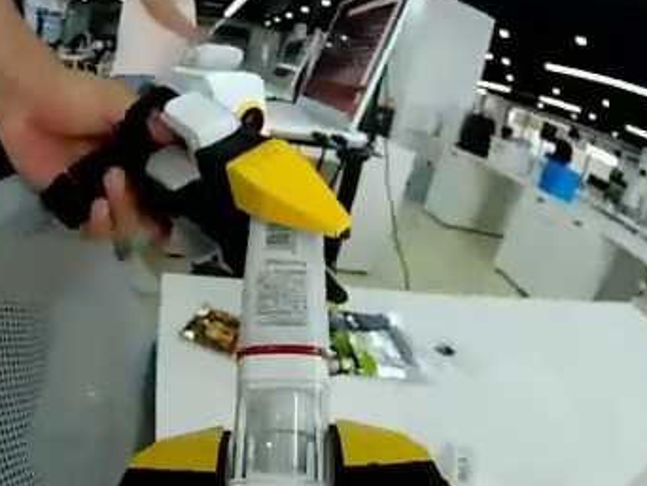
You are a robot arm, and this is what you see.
Query: Guess how far the point at column 375, row 284 is from the lens. Report lengths in meters. Leave out the unit.
Result: 2.237
Query: Let me check the distance from the point at column 152, row 52 to the point at column 226, row 89. Report lengths in meters. Leave out the unit.
Result: 1.215
Query: So how far away from us is the point at column 152, row 52 in this picture (meters)? Leave out the unit.
Result: 1.160
Query: Tell me how far it is between the point at column 123, row 34 and the point at column 470, row 199. Report lengths in meters. Leave out the unit.
Result: 3.272
Query: Judge whether the point at column 123, row 34 lies more than 2 m away from the camera.
Result: nope
Query: Tell me the distance between the camera and the point at column 470, row 199. Report lengths in meters. Leave out the unit.
Result: 3.638
